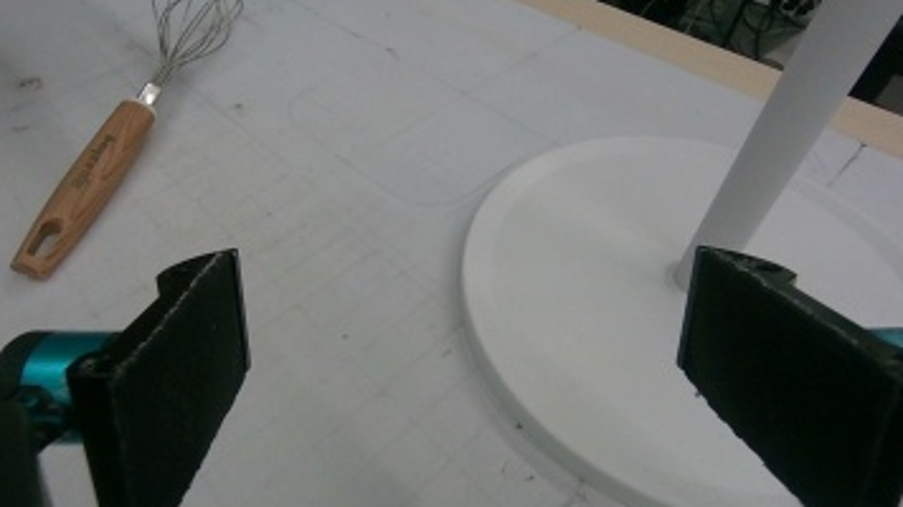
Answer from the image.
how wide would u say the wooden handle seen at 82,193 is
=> 2.3 centimeters or so.
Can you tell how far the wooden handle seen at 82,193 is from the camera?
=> 28.0 centimeters or so.
